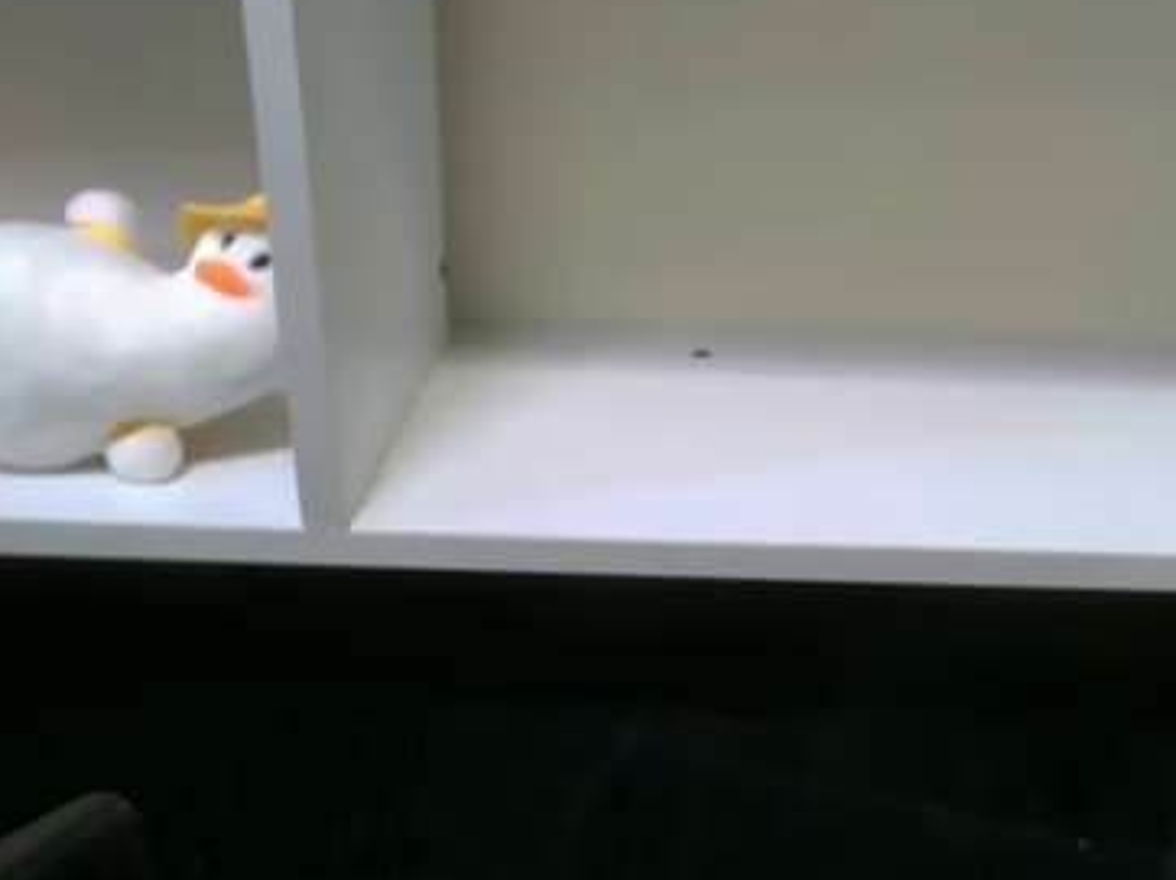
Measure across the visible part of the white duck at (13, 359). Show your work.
Real size ~ 7.5 cm
Edges: (11, 466), (16, 226)
Size in the image = sqrt((16 - 11)**2 + (466 - 226)**2) = 240 px
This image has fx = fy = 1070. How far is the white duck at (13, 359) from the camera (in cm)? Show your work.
Depth = focal length * real size / size in the image = 1070 * 7.5 / 240 = 33.4 cm
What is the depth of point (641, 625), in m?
0.42
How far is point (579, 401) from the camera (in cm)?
41.2
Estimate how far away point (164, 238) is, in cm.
42.8
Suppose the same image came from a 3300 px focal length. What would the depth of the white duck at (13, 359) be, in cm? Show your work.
Depth = focal length * real size / size in the image = 3300 * 7.5 / 240 = 103.1 cm
